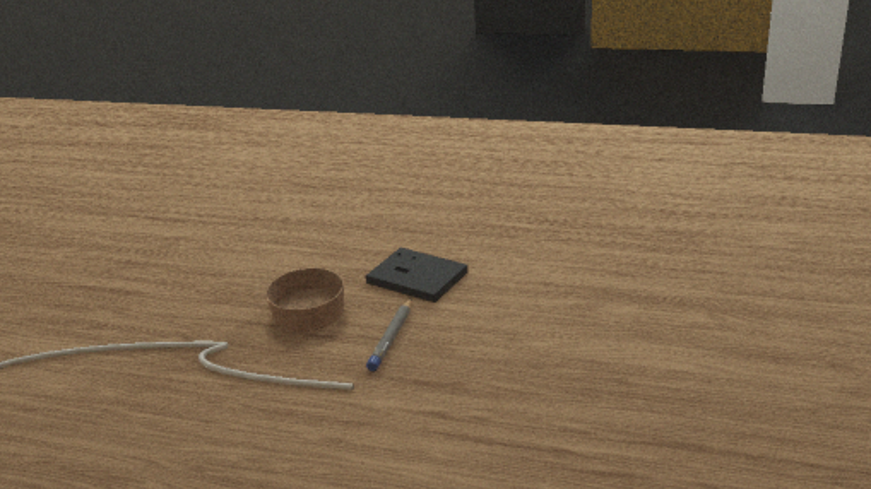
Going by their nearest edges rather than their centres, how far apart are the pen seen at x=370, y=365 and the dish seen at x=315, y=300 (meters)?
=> about 0.052 m
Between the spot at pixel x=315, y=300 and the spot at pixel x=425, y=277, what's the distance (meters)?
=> about 0.106 m
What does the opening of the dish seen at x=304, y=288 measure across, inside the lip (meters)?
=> about 0.070 m
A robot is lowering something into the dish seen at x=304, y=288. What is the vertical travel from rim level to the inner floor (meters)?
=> about 0.021 m
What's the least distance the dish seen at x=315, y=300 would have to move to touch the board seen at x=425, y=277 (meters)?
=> about 0.033 m
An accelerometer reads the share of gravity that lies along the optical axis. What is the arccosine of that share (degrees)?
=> about 60 deg
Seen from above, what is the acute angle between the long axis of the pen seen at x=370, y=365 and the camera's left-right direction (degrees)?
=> about 73 deg
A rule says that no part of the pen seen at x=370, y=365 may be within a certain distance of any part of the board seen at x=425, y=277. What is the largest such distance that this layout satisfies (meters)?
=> about 0.009 m
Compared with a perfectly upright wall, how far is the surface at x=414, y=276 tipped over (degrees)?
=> about 89 deg
